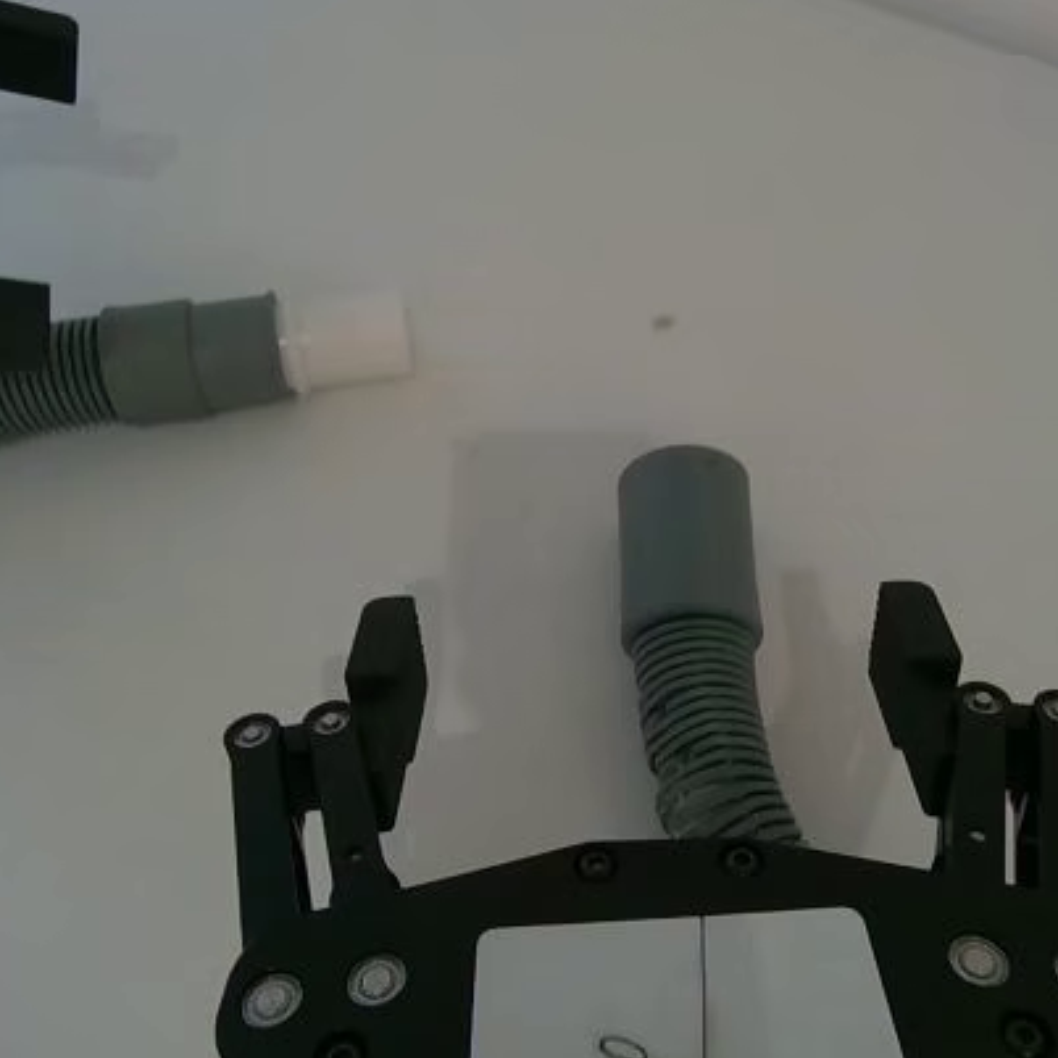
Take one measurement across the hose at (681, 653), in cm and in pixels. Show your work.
True size ≈ 2.3 cm
Opposite edges: (630, 661), (760, 641)
Size in the image = √((760 − 630)² + (661 − 641)²) = 132 px
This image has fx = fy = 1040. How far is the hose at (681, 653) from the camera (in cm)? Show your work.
Distance = focal length × true size / size in the image = 1040 × 2.3 / 132 = 18.1 cm
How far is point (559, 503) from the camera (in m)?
0.231
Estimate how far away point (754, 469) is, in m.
0.237
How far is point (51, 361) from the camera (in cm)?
21.2
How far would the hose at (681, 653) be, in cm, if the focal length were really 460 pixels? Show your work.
Distance = focal length × true size / size in the image = 460 × 2.3 / 132 = 8.0 cm
